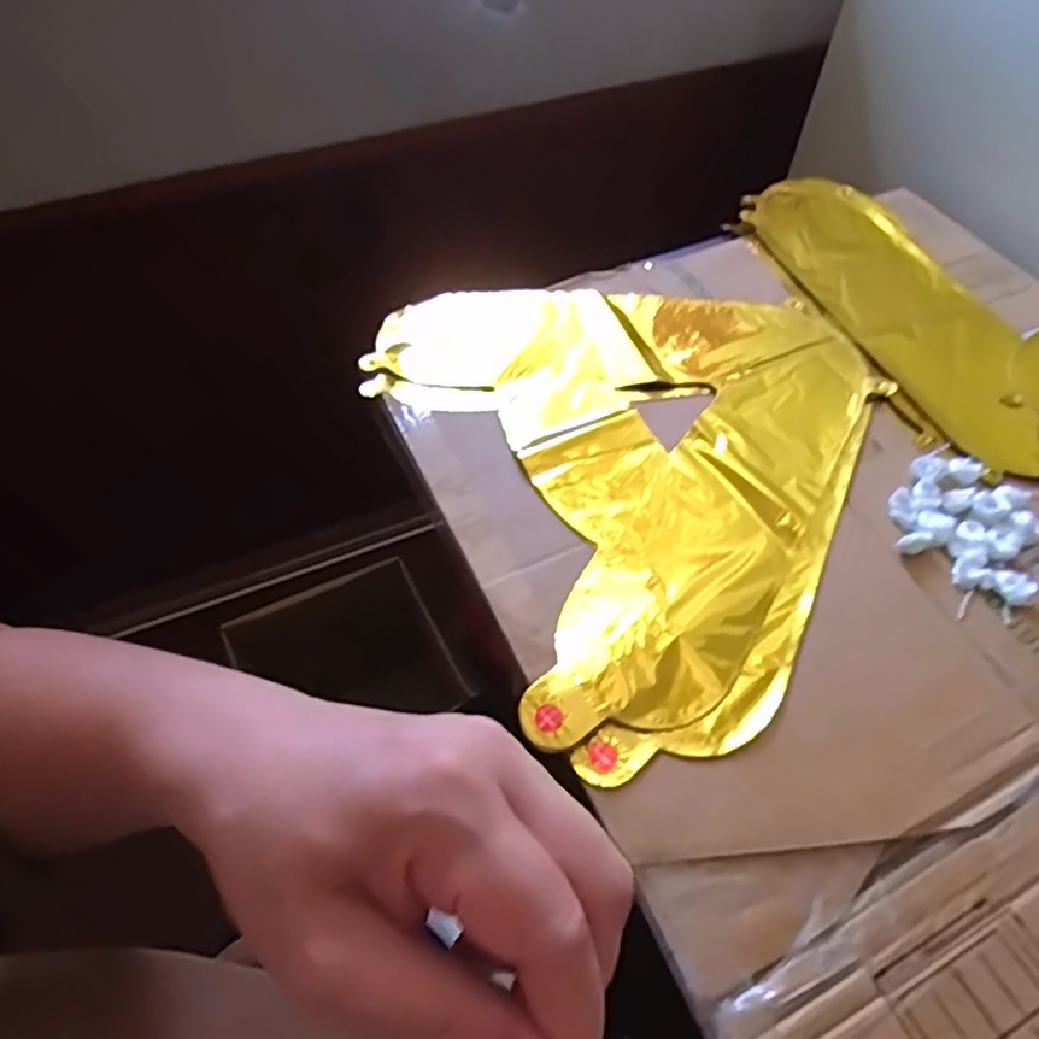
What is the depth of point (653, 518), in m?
0.51
